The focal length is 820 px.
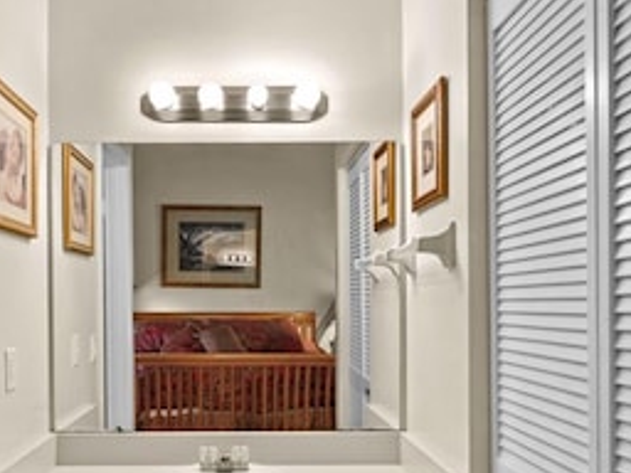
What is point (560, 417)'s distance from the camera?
4.98 feet

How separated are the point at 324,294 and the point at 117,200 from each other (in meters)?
0.73

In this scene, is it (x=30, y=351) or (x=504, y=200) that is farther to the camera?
(x=30, y=351)

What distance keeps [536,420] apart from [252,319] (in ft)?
3.76

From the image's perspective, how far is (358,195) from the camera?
2653 mm

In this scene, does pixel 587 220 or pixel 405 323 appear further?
pixel 405 323

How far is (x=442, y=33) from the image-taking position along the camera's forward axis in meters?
2.19

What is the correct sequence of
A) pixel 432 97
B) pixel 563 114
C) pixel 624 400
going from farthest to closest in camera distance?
pixel 432 97
pixel 563 114
pixel 624 400

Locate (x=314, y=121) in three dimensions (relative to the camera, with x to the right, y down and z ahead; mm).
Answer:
(-12, -361, 2633)

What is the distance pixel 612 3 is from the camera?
4.38 ft

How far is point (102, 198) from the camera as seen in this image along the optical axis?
2.58m

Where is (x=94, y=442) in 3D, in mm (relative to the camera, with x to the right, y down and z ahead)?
(-698, 650, 2483)

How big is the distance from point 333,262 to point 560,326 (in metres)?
1.17

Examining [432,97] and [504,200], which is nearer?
[504,200]

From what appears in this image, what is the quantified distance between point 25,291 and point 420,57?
1.31 metres

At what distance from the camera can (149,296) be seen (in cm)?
256

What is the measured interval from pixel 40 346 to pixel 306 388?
0.84 meters

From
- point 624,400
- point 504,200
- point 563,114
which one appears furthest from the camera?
point 504,200

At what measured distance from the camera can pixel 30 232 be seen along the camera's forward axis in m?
2.25

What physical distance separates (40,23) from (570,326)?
72.0 inches

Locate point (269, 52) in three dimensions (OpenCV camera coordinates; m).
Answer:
(-0.15, -0.58, 2.62)

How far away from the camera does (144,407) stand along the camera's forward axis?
252 cm

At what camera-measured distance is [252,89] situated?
101 inches
